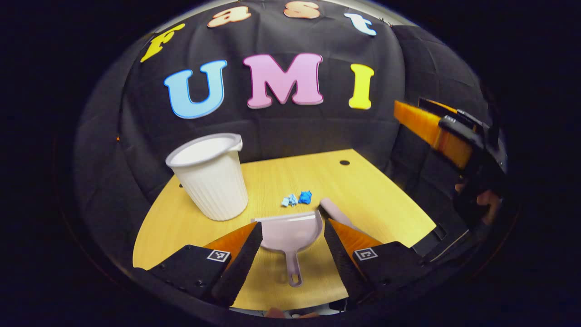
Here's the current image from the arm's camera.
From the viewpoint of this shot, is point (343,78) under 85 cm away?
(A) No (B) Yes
(B) Yes
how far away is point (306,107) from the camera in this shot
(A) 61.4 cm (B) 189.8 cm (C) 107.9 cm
(A) 61.4 cm
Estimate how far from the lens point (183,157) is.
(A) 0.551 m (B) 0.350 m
(B) 0.350 m
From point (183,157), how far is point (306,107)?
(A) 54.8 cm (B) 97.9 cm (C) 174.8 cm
(A) 54.8 cm
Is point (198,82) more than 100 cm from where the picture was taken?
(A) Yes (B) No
(B) No
